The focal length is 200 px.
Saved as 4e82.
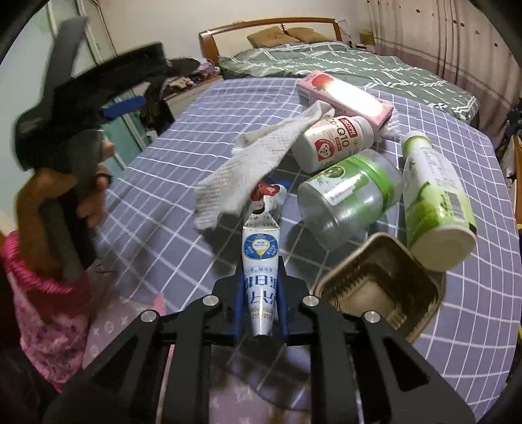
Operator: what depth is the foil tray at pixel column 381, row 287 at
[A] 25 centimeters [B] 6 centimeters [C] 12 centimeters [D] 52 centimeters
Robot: C
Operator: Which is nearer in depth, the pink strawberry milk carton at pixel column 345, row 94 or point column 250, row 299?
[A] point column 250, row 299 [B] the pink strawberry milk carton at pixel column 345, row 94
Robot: A
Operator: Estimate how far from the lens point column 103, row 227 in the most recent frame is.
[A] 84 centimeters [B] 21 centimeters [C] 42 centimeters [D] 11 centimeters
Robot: B
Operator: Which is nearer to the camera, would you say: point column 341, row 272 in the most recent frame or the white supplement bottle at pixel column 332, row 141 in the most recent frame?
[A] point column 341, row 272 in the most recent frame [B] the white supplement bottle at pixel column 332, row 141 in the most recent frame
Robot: A
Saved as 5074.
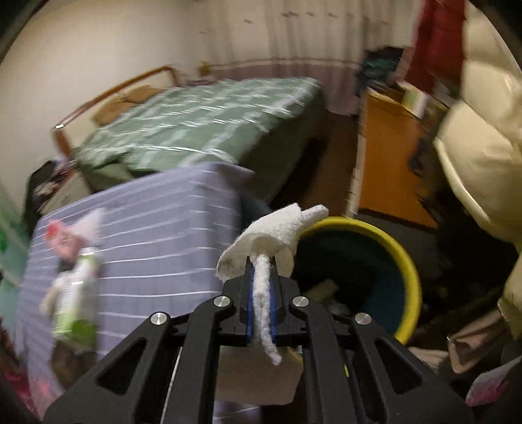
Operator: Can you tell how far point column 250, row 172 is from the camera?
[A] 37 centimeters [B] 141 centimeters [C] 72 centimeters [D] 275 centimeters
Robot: A
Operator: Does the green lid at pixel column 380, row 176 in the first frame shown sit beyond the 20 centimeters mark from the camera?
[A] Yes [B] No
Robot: B
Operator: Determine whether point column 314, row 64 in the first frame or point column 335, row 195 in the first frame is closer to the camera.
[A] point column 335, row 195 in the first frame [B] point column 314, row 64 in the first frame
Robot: A
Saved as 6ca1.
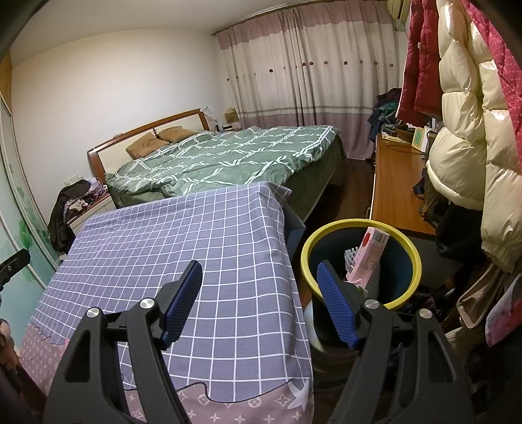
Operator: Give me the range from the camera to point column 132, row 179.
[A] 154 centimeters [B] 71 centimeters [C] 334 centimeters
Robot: A
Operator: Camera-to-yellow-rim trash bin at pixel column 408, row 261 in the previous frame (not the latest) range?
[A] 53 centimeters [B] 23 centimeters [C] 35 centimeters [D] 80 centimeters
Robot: B
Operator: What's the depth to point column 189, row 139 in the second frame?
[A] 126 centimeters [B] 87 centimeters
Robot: B
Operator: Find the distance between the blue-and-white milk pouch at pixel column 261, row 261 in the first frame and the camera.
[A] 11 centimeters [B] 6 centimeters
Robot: A
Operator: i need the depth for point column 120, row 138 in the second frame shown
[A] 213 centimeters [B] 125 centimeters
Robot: B
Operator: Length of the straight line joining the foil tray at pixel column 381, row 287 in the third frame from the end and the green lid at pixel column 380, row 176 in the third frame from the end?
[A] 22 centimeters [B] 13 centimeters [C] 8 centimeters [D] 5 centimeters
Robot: C
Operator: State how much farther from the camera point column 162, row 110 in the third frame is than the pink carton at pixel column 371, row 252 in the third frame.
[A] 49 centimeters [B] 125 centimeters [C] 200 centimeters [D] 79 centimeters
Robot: C
